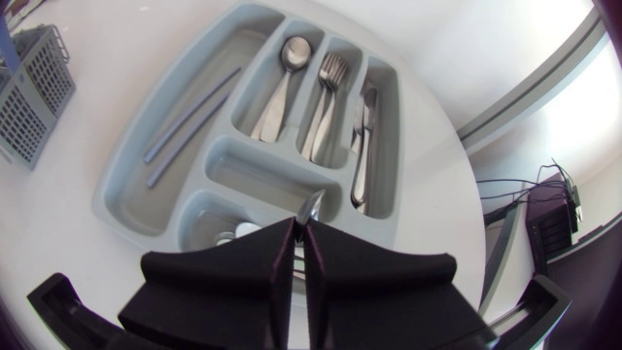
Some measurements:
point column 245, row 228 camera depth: 18.6 centimeters
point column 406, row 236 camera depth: 26.0 centimeters
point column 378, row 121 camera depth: 31.2 centimeters
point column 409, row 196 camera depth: 29.0 centimeters
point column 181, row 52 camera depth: 19.8 centimeters
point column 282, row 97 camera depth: 27.0 centimeters
